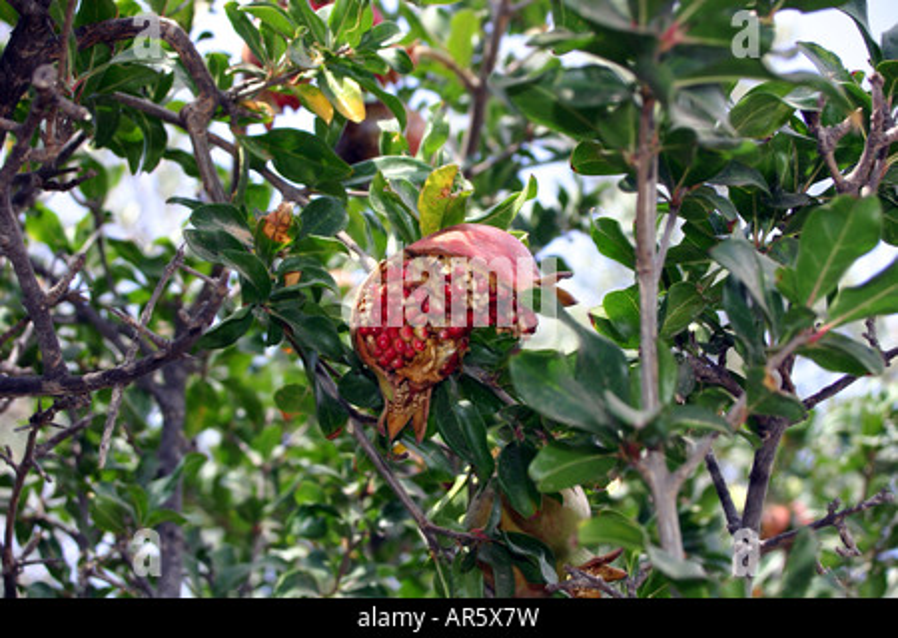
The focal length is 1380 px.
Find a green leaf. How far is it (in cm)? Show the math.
Location: (569, 98)
Opposite edges: (509, 96), (629, 96)
Size in the image = 629 - 509 = 120 px
Actual size ≈ 4.6 cm
Distance = focal length × actual size / size in the image = 1380 × 4.6 / 120 = 52.9 cm
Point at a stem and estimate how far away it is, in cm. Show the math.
Location: (649, 323)
Opposite edges: (645, 88), (673, 555)
Size in the image = √((673 - 645)² + (555 - 88)²) = 468 px
Actual size ≈ 17.8 cm
Distance = focal length × actual size / size in the image = 1380 × 17.8 / 468 = 52.5 cm
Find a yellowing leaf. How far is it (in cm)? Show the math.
Location: (442, 200)
Opposite edges: (430, 234), (449, 164)
Size in the image = √((449 - 430)² + (234 - 164)²) = 73 px
Actual size ≈ 3.5 cm
Distance = focal length × actual size / size in the image = 1380 × 3.5 / 73 = 66.2 cm
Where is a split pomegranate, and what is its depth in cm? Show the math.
Location: (438, 312)
Opposite edges: (380, 427), (505, 232)
Size in the image = √((505 - 380)² + (427 - 232)²) = 232 px
Actual size ≈ 10.7 cm
Distance = focal length × actual size / size in the image = 1380 × 10.7 / 232 = 63.6 cm
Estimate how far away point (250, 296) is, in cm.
66.4
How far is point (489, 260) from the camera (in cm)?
61.9
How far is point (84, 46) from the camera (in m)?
0.71
